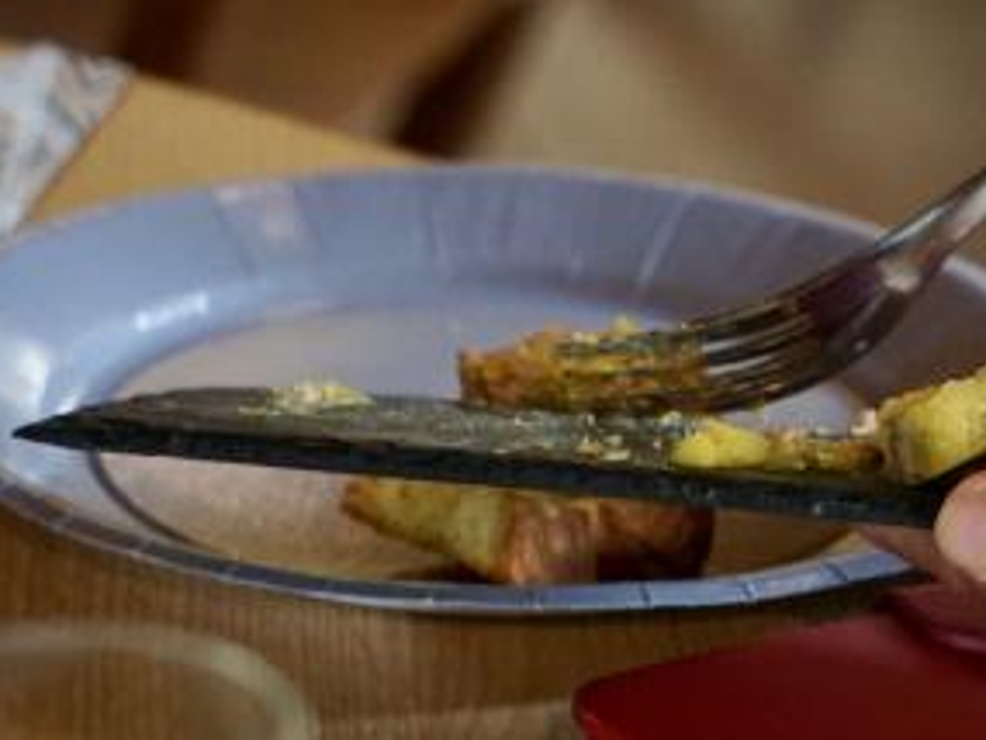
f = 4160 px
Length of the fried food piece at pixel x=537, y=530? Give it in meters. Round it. 0.06 m
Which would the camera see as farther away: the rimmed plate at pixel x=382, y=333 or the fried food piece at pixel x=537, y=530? the rimmed plate
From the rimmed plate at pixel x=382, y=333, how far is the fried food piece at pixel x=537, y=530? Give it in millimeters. 138 mm
